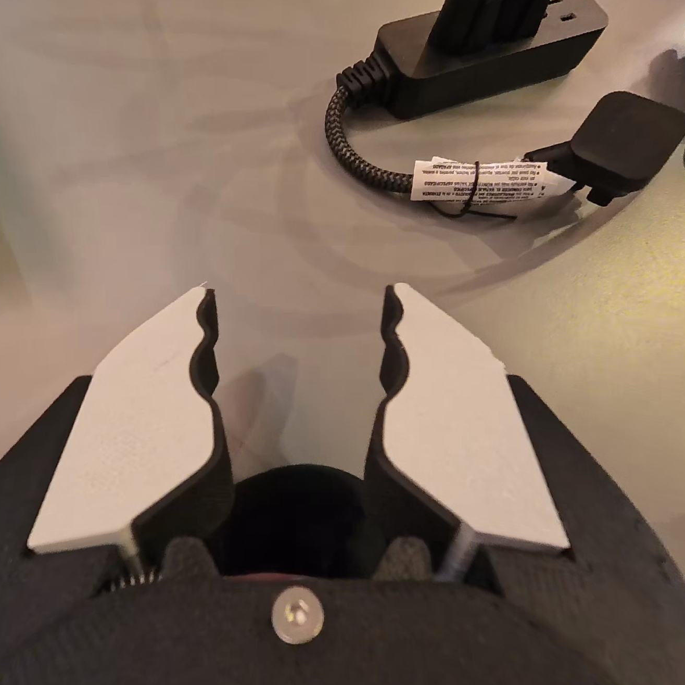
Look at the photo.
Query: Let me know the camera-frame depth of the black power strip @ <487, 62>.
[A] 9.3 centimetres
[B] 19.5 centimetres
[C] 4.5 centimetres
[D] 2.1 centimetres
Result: B
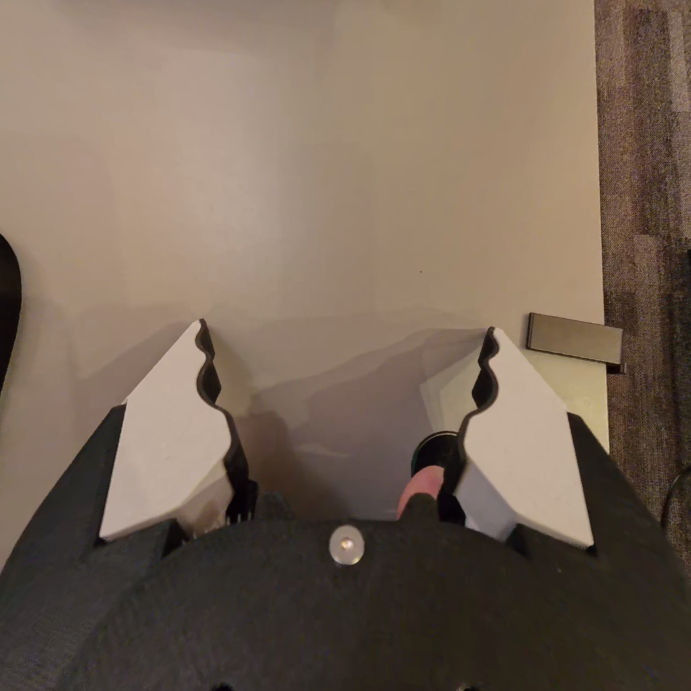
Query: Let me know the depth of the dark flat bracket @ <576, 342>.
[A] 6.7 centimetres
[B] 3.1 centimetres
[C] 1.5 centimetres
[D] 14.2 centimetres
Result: D
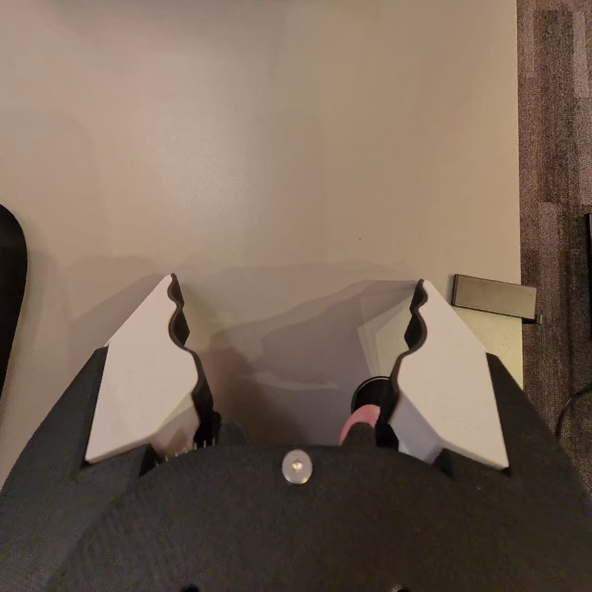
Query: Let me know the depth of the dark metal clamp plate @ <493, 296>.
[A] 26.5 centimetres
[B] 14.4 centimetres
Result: B
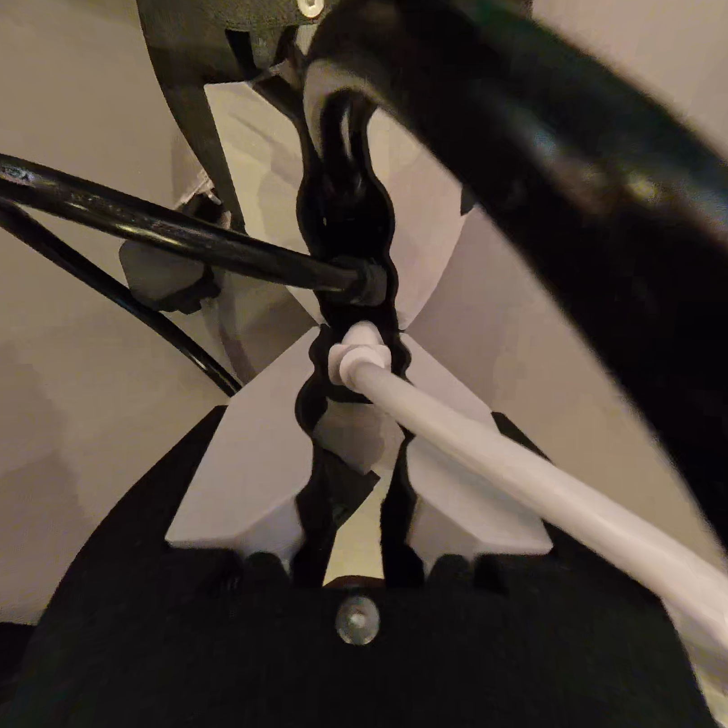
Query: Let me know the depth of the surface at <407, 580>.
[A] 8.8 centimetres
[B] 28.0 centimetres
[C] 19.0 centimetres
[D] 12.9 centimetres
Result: C
